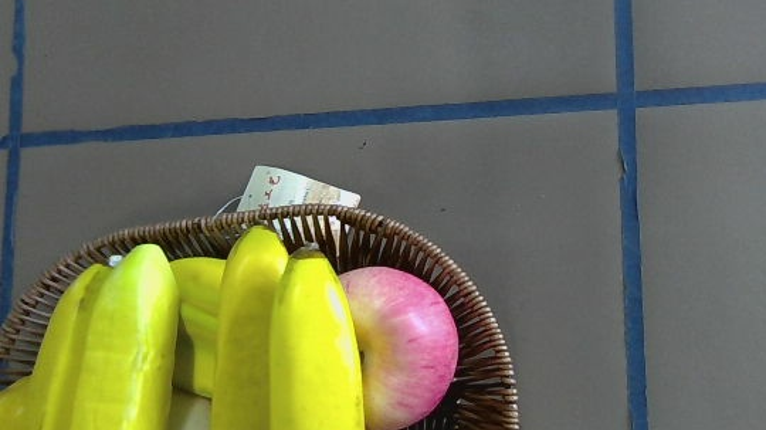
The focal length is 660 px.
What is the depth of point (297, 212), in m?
0.360
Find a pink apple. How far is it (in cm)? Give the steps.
Position in the image: (402, 318)
Edges: (392, 268), (418, 419)
Size in the image = sqrt((418 - 392)**2 + (419 - 268)**2) = 153 px
True size ~ 7.5 cm
Distance = focal length * true size / size in the image = 660 * 7.5 / 153 = 32.4 cm
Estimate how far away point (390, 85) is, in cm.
40.5
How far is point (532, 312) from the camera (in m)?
0.382
